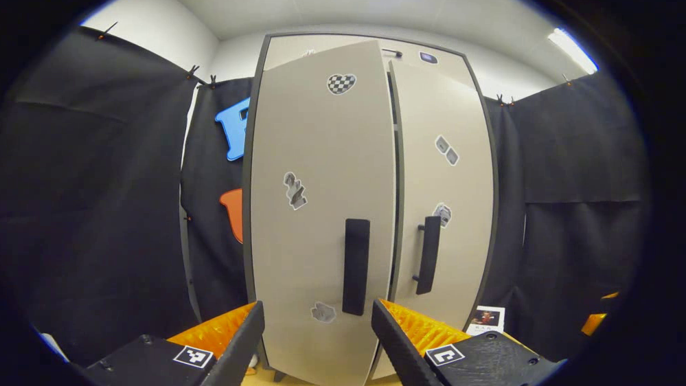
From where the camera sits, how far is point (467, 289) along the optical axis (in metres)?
0.366

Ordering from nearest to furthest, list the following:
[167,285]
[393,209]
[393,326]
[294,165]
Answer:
[393,326], [393,209], [294,165], [167,285]

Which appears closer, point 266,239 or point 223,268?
point 266,239

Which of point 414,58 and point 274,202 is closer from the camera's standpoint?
point 274,202

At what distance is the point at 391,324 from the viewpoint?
0.103 m

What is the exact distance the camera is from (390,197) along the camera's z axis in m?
0.281

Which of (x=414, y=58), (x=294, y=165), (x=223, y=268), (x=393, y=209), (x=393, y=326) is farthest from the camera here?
(x=223, y=268)

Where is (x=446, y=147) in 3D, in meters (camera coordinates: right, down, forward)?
(0.170, -0.087, 0.328)

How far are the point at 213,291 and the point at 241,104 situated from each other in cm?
115.1

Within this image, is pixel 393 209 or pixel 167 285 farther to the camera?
pixel 167 285

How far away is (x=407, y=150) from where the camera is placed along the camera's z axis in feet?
0.959

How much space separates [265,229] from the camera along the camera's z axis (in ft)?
1.199

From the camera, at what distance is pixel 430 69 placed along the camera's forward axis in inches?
17.13

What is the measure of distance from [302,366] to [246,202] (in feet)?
1.428

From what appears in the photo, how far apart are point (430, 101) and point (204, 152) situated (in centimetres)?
103.4

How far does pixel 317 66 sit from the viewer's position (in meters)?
0.326

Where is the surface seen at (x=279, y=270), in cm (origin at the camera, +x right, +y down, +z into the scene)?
(-11.0, 15.5, 35.0)

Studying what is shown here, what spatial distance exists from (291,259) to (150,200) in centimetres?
79.6

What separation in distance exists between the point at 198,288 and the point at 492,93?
2.247 meters

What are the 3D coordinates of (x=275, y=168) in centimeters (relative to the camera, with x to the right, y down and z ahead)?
(-11.5, -4.8, 35.9)

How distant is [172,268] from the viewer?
74.5 centimetres

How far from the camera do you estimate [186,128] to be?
85.2 cm

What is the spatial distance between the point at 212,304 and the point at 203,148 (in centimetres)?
98.2
